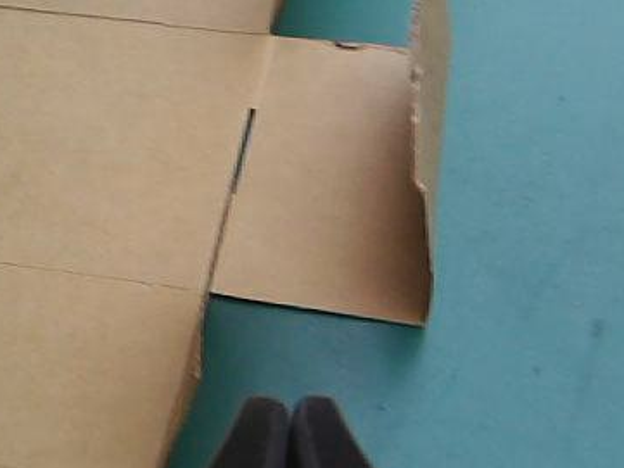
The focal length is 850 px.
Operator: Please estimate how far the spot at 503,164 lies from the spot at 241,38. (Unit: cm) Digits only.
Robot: 17.3
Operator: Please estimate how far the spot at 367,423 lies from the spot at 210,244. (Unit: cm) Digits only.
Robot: 12.0
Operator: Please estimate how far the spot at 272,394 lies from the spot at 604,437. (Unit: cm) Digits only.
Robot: 14.3
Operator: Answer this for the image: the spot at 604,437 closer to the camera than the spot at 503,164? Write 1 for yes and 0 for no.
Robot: 1
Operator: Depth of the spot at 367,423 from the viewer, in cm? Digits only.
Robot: 37.3
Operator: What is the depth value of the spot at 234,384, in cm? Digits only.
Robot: 38.2
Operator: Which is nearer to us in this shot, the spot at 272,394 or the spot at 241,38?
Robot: spot at 272,394
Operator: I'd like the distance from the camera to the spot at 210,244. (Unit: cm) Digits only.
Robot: 42.5
